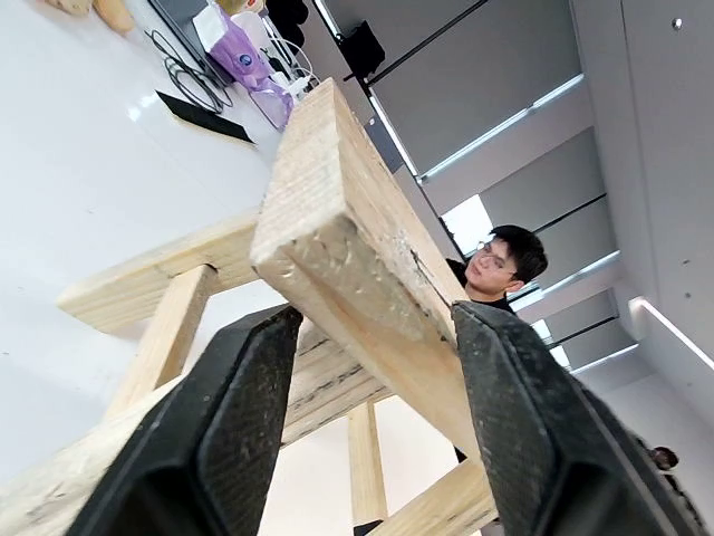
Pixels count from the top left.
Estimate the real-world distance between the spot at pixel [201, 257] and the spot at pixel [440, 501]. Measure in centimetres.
16.4
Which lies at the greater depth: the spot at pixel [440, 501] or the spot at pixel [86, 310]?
spot at pixel [86, 310]
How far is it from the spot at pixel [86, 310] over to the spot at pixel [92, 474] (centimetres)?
15.0
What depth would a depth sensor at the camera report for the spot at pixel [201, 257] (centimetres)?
17.7
